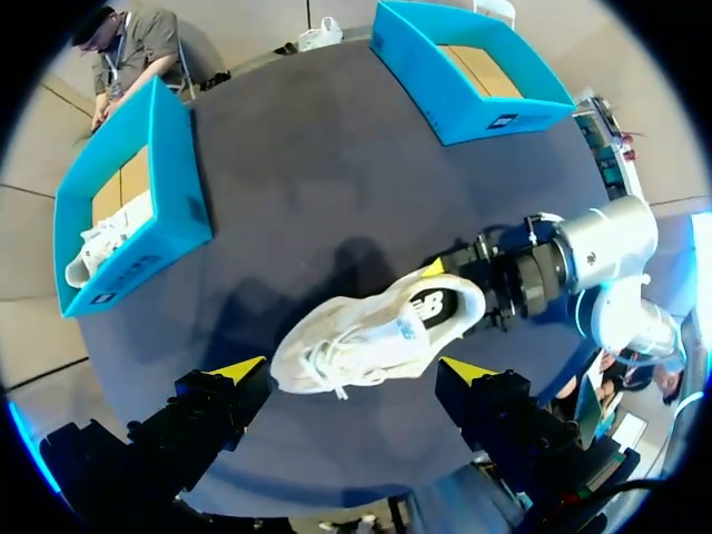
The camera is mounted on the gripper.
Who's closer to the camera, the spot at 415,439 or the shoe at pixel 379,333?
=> The shoe at pixel 379,333
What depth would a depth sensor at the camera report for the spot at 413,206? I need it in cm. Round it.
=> Approximately 34 cm
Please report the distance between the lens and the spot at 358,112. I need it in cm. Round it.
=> Approximately 34 cm
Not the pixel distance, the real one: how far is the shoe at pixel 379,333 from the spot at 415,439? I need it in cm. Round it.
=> Approximately 28 cm
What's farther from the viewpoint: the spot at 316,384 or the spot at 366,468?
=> The spot at 366,468
